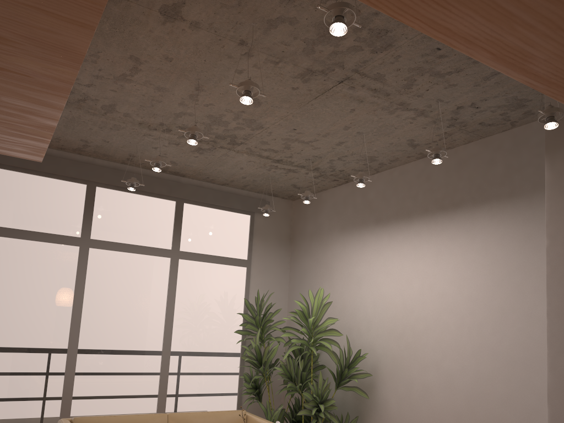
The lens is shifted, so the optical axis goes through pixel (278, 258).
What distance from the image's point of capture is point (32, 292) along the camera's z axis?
498 centimetres

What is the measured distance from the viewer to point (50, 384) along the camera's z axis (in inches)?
197

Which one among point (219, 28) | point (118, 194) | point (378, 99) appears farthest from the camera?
point (118, 194)

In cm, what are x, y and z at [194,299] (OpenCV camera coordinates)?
(-102, 50, 588)

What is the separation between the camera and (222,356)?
19.7 ft

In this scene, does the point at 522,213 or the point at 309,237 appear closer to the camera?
the point at 522,213

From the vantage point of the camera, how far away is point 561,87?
82.0 inches

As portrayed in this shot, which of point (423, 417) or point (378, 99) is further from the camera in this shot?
point (423, 417)

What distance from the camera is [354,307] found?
5378mm

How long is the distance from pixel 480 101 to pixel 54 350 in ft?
15.0

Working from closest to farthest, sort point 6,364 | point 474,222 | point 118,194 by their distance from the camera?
1. point 474,222
2. point 6,364
3. point 118,194

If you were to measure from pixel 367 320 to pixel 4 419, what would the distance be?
12.4 ft

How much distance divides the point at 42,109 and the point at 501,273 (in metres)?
3.40

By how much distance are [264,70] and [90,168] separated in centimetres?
285

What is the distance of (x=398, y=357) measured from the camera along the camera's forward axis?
473cm

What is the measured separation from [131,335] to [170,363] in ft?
1.86

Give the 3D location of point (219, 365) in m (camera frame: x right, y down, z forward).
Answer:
(-0.73, 1.32, 5.98)

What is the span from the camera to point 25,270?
4.96 metres

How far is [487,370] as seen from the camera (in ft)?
12.8

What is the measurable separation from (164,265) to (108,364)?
4.16 ft

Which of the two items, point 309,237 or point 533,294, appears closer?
point 533,294

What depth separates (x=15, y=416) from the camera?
482cm

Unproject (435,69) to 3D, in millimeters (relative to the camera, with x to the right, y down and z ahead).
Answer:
(1014, -1220, 3129)
